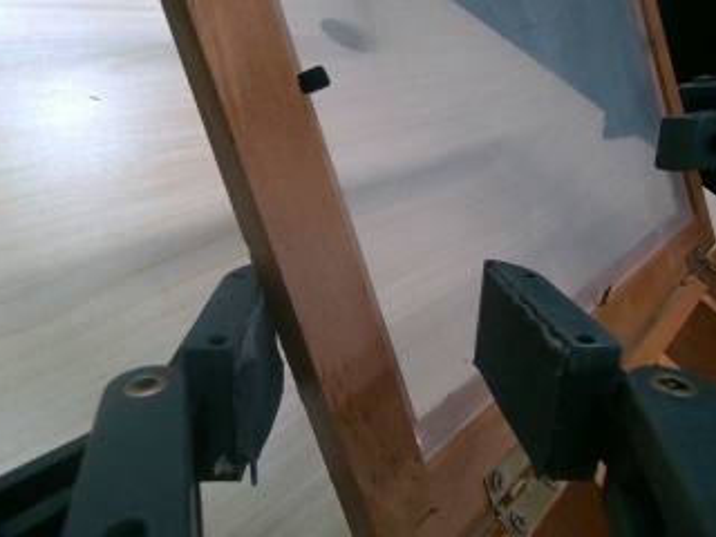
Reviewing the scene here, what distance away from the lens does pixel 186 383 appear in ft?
0.214

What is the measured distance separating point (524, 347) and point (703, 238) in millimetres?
219

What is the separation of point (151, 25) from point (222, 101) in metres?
0.261

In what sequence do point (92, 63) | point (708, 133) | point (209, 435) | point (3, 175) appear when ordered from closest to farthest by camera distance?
point (209, 435)
point (3, 175)
point (708, 133)
point (92, 63)

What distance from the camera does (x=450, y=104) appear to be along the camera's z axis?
0.134 meters

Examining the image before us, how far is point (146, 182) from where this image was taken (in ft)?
0.662

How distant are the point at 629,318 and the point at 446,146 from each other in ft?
0.342

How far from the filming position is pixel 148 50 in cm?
26.6

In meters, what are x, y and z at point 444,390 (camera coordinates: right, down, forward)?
(0.017, 0.025, 0.101)

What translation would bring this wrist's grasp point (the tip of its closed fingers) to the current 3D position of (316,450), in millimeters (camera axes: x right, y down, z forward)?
(-17, 52, 43)

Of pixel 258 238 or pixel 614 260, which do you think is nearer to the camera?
pixel 258 238

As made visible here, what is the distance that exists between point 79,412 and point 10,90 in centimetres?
15.6

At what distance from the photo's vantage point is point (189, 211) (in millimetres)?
200

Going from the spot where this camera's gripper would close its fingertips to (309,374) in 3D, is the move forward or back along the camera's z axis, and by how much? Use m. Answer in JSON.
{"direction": "back", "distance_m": 0.034}

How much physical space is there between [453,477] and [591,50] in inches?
7.50

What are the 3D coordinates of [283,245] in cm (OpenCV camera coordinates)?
(-1.2, -0.4, 7.8)

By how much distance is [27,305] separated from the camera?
0.148 m

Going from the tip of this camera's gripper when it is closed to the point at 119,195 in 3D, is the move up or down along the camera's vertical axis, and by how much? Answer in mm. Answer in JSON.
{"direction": "up", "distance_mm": 37}

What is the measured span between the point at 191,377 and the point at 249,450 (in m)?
0.016

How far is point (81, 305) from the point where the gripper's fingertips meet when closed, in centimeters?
10.3

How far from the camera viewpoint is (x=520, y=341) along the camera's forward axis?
80mm

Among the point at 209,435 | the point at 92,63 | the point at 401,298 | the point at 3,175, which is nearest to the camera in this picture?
the point at 209,435

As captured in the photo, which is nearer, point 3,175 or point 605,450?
point 605,450

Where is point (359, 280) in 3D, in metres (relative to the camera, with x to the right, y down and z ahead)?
(0.000, 0.002, 0.088)

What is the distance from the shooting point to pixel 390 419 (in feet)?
0.287

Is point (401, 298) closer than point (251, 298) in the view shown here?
No

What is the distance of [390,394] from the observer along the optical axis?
88mm
